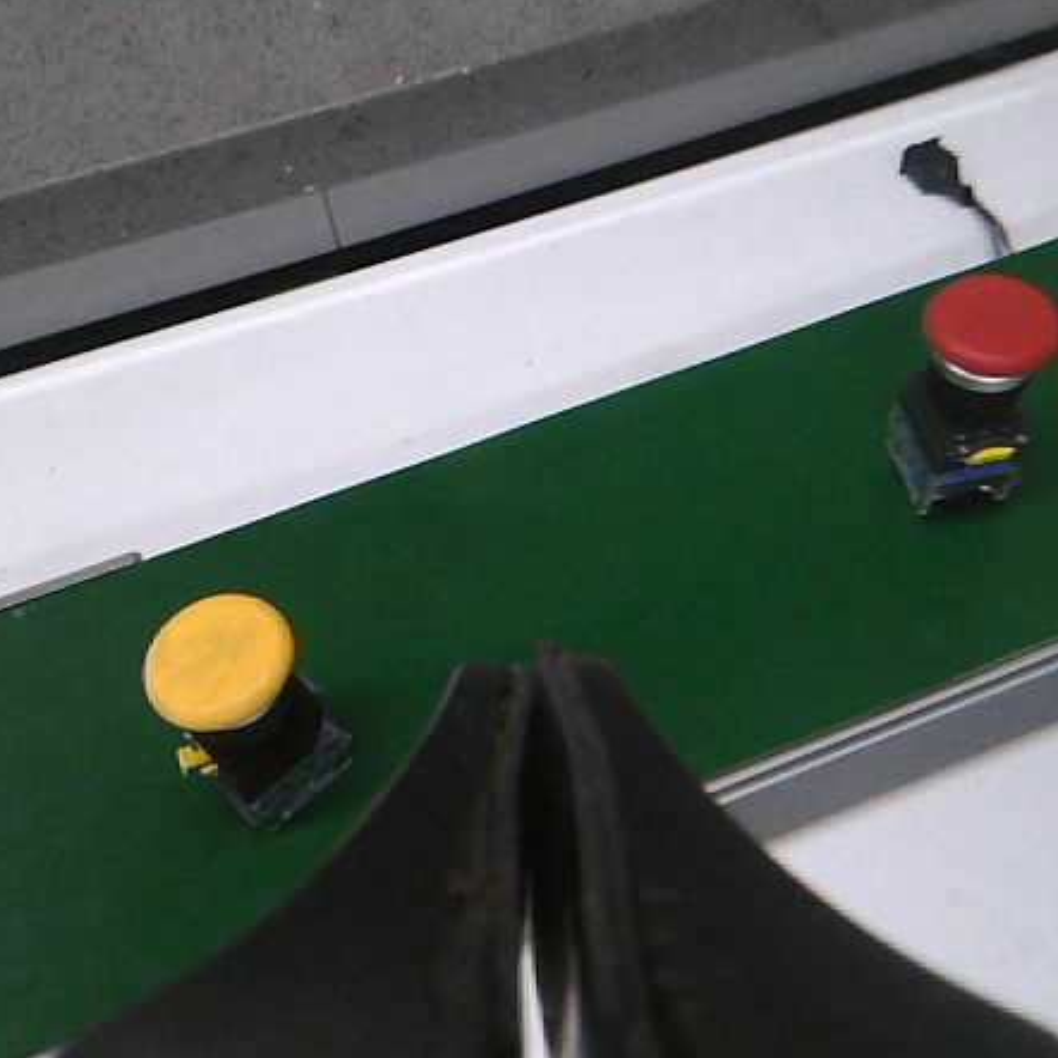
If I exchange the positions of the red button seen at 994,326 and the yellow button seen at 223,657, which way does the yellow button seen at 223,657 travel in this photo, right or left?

Right

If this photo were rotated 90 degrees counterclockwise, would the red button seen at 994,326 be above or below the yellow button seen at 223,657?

Above

